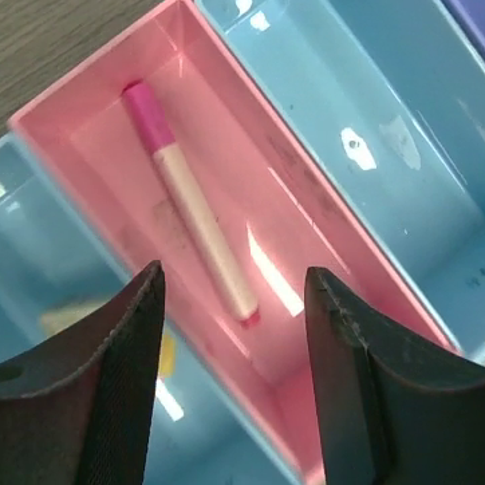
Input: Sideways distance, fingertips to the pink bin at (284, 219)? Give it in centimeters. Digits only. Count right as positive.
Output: 2.0
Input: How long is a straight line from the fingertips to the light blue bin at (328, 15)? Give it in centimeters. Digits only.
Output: 15.8
